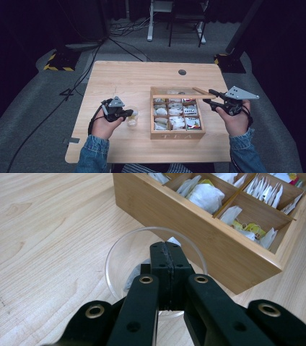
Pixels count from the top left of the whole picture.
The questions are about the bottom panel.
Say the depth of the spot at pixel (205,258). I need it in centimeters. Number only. 20
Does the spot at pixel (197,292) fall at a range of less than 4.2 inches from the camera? yes
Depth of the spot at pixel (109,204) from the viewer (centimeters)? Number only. 26
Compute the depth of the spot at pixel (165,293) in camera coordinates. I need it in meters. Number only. 0.09
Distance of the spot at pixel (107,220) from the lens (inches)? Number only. 10
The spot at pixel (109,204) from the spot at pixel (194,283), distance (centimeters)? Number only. 23
